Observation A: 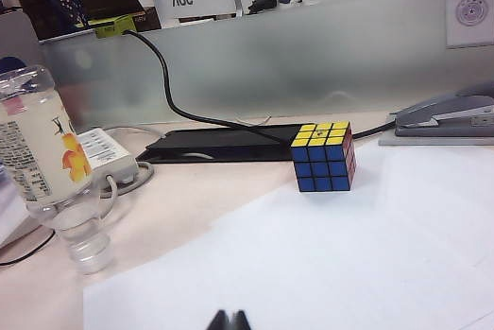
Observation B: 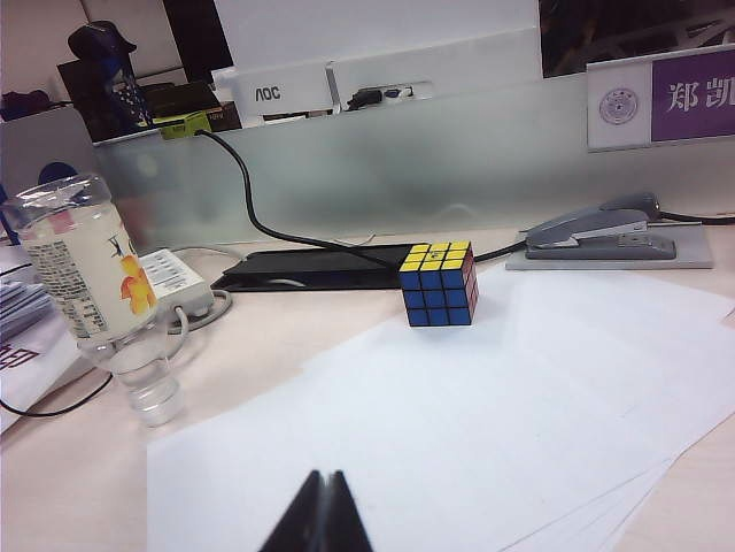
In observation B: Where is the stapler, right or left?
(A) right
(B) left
A
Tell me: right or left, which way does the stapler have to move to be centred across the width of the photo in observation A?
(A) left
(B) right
A
